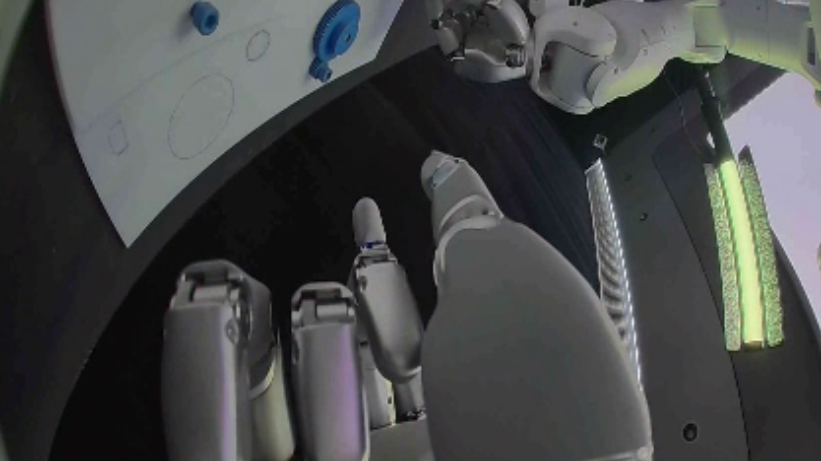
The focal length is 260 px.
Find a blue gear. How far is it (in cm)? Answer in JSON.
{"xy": [337, 32], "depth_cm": 21.8}
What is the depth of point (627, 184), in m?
1.944
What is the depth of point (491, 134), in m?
1.386
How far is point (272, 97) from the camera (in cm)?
21.9
